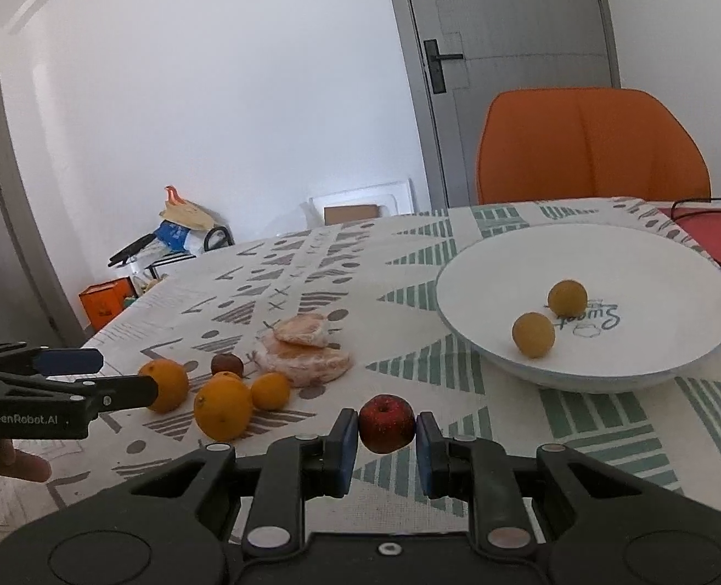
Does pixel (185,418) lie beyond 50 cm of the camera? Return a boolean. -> False
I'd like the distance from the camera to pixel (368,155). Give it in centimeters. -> I'd estimate 169 cm.
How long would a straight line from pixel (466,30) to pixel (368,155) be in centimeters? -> Just about 69 cm.
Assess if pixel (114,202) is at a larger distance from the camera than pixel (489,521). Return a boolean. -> True
